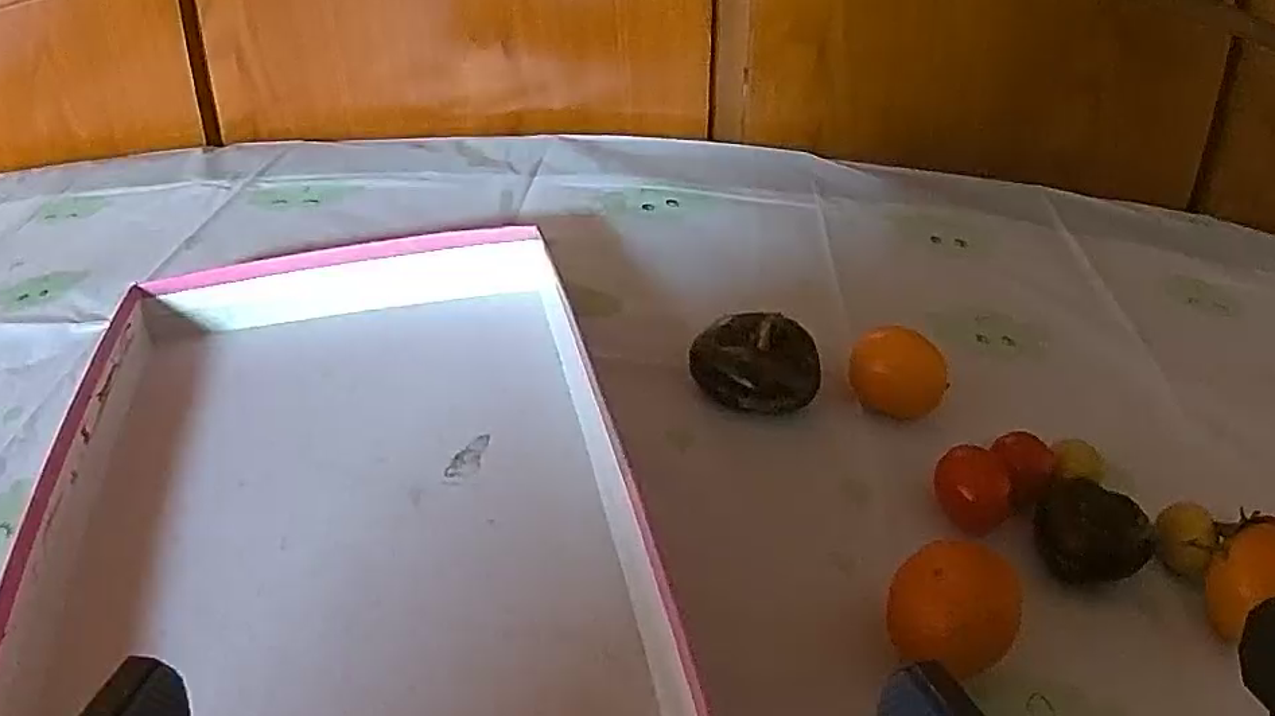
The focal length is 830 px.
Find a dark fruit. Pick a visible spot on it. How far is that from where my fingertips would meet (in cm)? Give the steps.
Where the fingertips would meet: pixel (529, 634), depth: about 13.1 cm
Dark fruit: pixel (757, 364), depth: about 29.1 cm
Forward = object depth - fingertip depth = 29.1 - 13.1 = 16.0 cm
Right of the fingertips: about 8.2 cm
Down from the fingertips: about -5.5 cm
Total distance = sqrt(forward^2 + right^2 + down^2) = sqrt(16.0^2 + 8.2^2 + (-5.5)^2) = 18.8 cm
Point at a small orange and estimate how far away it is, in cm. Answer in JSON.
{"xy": [952, 595], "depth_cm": 19.6}
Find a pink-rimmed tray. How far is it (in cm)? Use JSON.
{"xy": [346, 486], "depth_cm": 27.1}
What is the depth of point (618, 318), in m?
0.350
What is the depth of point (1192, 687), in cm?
19.2
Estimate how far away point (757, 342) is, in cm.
29.5
